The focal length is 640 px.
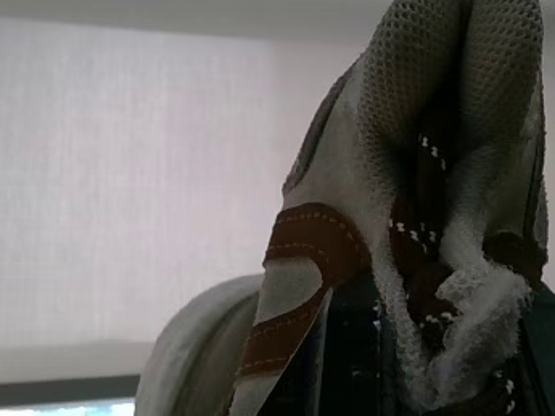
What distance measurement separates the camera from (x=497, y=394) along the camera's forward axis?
6.4cm

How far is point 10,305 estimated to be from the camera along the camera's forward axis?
917mm

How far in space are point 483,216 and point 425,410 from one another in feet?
0.09

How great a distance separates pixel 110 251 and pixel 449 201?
2.971 feet

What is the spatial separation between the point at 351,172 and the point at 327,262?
0.046ft

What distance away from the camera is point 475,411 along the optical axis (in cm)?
6.4

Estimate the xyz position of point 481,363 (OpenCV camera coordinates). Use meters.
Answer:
(0.022, 0.017, 0.066)

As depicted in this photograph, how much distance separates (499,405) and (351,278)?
2.9 centimetres

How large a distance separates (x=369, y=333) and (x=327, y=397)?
0.035 ft

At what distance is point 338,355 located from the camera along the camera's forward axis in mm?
69

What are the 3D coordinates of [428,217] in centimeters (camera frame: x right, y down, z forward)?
(2.0, 0.1, 8.1)

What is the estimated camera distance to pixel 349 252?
9.1 cm

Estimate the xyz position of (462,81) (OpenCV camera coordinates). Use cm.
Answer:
(2.5, -1.7, 8.3)

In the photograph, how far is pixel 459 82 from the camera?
0.08m

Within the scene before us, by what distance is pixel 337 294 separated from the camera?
0.08 metres

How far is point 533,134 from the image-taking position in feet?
0.28

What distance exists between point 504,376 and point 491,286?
0.035 feet

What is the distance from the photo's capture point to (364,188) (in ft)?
0.29
